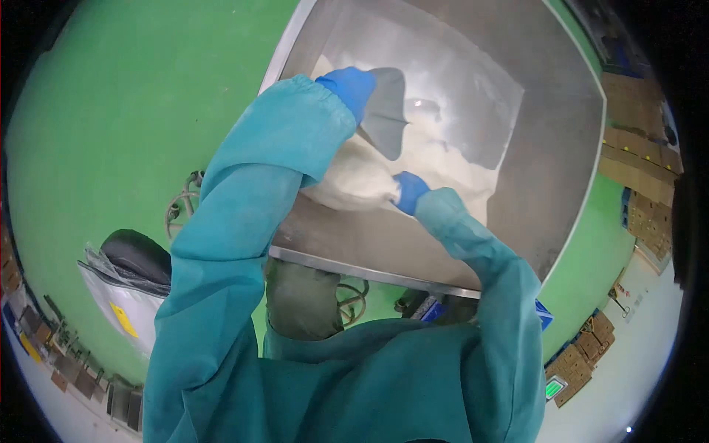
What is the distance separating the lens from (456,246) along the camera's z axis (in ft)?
1.242

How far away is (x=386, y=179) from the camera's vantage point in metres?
0.433

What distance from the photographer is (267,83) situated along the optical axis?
0.200 metres

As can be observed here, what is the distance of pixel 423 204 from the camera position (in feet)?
1.302

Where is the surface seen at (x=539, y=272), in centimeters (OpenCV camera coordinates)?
(55.5, 11.6, 44.7)

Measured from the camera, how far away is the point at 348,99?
227 millimetres

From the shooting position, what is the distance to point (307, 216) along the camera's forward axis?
426 mm

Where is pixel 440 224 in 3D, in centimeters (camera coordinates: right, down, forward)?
(17.8, -1.3, 38.6)

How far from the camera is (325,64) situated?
49.5cm

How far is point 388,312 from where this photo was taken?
103.4 centimetres

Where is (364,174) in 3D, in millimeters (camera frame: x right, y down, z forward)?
(41, -104, 405)

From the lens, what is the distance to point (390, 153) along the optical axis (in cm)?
34.2

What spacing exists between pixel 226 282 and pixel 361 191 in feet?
0.877
